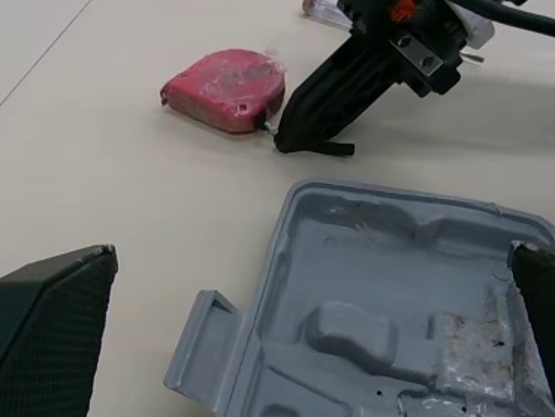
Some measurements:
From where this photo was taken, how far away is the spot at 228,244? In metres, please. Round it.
0.28 meters
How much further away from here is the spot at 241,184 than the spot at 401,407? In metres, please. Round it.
0.10 meters
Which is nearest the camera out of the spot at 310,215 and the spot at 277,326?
The spot at 277,326
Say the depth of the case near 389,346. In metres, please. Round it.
0.22 meters
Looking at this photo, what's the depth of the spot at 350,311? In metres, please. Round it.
0.23 meters
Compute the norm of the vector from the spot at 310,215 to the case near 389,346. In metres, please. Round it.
0.08 meters
